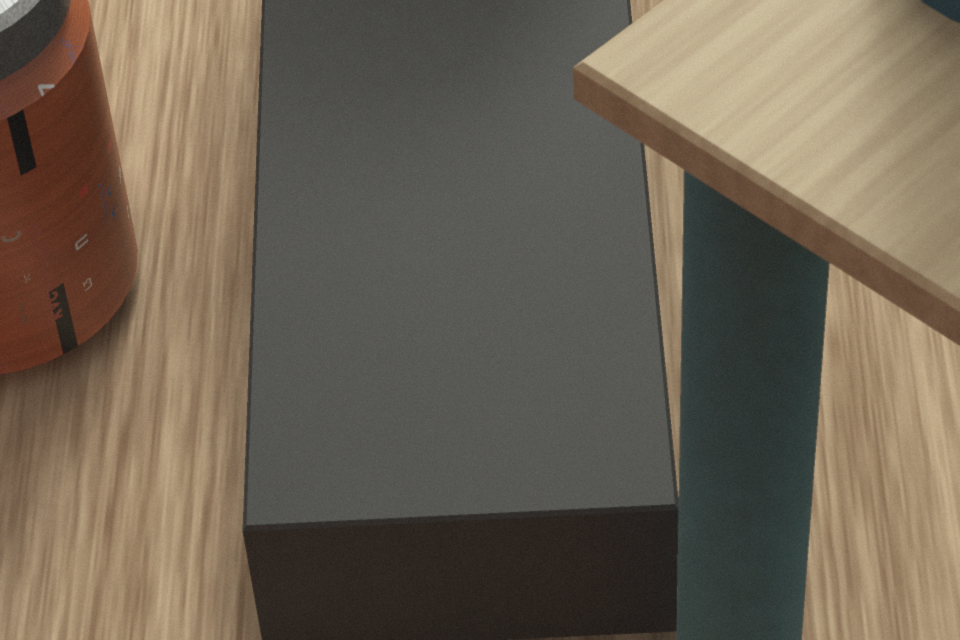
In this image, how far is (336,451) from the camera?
0.511 metres

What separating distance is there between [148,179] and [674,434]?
0.452 feet

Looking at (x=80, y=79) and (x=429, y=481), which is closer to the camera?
(x=429, y=481)

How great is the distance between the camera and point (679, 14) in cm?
38.2

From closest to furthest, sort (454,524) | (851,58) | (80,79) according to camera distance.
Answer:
(851,58) → (454,524) → (80,79)

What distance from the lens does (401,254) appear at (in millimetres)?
544

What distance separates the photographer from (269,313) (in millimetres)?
535

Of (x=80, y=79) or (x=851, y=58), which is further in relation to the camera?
(x=80, y=79)

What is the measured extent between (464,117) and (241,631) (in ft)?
0.381

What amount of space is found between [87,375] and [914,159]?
26.0cm

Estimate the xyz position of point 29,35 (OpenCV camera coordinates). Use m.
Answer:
(-0.085, -0.054, 0.520)

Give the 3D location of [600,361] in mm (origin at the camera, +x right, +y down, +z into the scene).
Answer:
(23, 8, 523)

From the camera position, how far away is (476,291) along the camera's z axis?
21.11 inches

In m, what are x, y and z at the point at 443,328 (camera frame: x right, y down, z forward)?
(-0.007, 0.002, 0.530)

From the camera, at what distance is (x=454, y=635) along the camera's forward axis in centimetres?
52.7

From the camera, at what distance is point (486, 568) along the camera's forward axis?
1.676 ft

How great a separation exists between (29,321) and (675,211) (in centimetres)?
14.2

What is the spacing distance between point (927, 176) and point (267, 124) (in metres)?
0.235

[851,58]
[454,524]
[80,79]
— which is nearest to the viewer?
[851,58]

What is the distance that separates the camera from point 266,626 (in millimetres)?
523

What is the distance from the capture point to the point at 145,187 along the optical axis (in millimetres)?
615

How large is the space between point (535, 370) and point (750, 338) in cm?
10.6
